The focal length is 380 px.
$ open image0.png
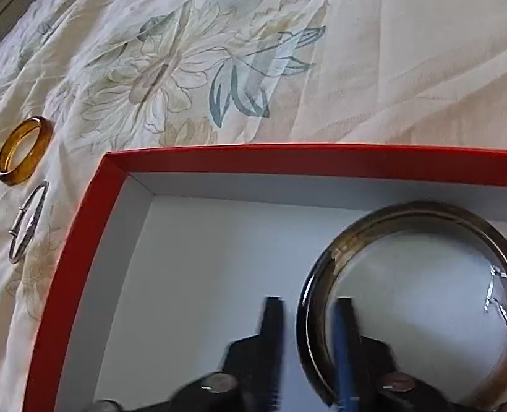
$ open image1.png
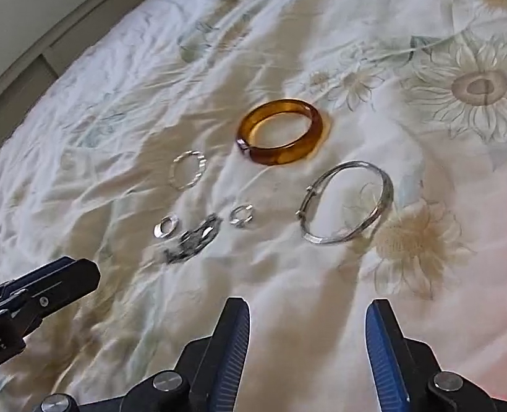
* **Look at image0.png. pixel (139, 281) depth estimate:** 6.8 in
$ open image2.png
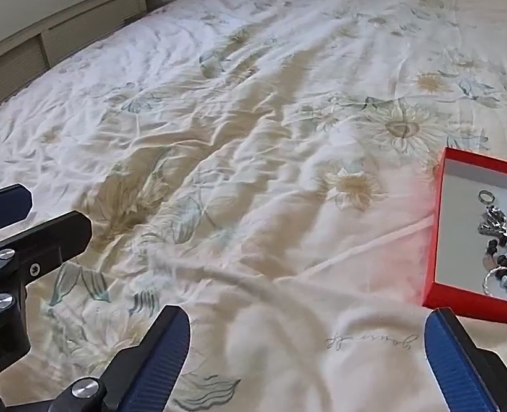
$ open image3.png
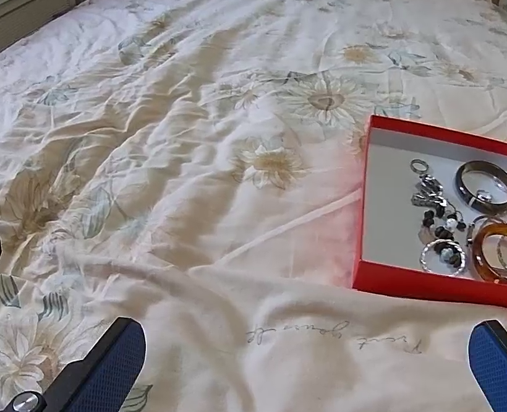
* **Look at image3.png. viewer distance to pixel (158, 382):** 9.3 in
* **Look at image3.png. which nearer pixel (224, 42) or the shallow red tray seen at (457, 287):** the shallow red tray seen at (457, 287)
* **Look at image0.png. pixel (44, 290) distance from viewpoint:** 8.4 in
